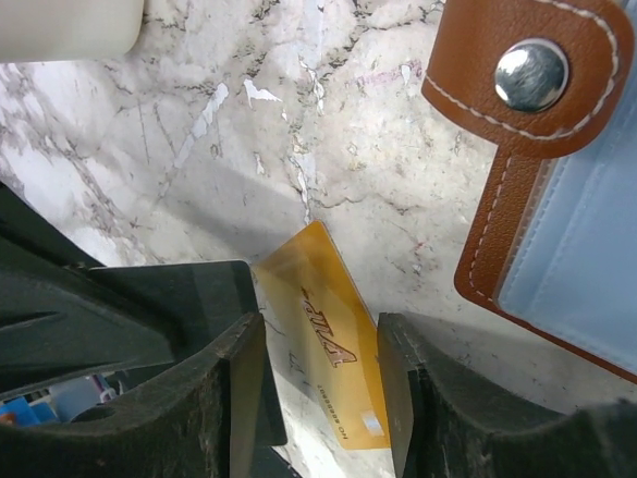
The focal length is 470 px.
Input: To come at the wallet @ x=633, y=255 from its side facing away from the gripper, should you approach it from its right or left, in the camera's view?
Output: Right
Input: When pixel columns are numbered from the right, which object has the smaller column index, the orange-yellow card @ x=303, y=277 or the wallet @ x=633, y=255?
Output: The wallet
